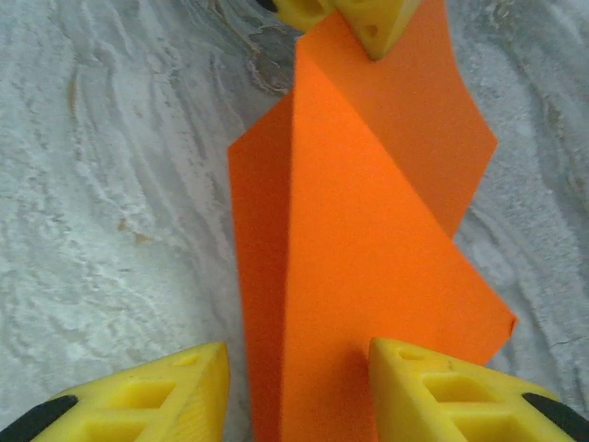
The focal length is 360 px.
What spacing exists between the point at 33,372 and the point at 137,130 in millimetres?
87

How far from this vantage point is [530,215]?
18.0 cm

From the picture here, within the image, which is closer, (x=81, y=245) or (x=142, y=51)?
(x=81, y=245)

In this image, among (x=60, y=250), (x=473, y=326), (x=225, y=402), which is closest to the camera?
(x=225, y=402)

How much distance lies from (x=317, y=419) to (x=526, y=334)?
0.107m

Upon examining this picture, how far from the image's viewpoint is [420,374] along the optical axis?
0.233 feet

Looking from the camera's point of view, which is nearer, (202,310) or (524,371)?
(202,310)

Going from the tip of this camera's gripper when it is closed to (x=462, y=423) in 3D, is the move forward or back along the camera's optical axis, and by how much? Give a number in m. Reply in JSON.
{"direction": "back", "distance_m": 0.035}

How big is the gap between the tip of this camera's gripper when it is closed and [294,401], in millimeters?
15

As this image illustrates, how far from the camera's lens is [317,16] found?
11.2 centimetres

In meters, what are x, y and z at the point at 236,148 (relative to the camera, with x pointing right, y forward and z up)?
(-0.023, 0.143, 0.029)

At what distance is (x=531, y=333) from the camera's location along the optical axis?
154 millimetres

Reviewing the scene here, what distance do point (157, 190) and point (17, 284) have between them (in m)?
0.051

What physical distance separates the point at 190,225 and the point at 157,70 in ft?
0.232

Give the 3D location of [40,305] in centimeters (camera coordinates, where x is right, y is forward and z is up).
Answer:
(-7.7, 10.7, -2.5)

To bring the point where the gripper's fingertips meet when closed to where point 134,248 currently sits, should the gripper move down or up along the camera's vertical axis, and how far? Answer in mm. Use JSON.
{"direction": "up", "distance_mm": 26}

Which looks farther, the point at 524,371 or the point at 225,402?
the point at 524,371

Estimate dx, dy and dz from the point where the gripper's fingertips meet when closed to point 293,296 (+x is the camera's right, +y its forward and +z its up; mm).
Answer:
(-2, 3, 15)

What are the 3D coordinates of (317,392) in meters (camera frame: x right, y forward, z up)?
(0.006, 0.100, -0.048)

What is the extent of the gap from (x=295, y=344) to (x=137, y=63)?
12.9 cm

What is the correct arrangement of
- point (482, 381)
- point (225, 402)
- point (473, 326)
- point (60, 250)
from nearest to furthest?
1. point (482, 381)
2. point (225, 402)
3. point (60, 250)
4. point (473, 326)

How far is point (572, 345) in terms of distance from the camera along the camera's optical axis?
157 millimetres

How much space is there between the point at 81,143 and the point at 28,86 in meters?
0.030

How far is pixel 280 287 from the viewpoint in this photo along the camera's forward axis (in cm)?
11.9

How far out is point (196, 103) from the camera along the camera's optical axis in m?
0.149

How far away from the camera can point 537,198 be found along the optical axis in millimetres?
186

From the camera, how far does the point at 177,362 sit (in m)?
0.079
